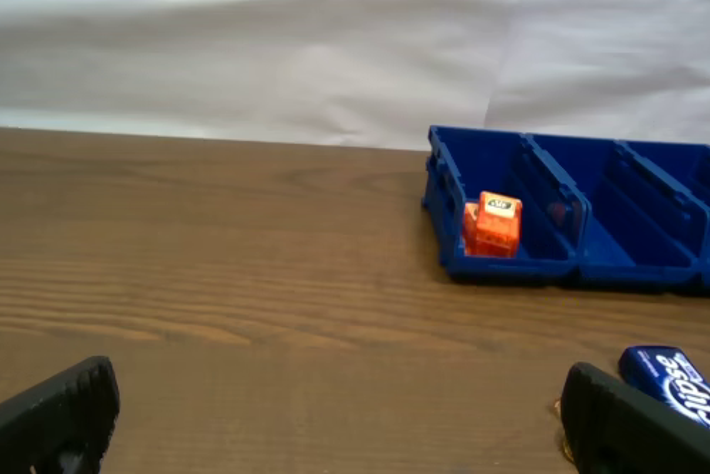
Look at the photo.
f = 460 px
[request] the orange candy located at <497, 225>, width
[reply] 4.7 cm
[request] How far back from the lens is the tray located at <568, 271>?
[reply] 37.7 cm
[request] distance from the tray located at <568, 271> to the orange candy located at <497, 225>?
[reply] 6.7 cm
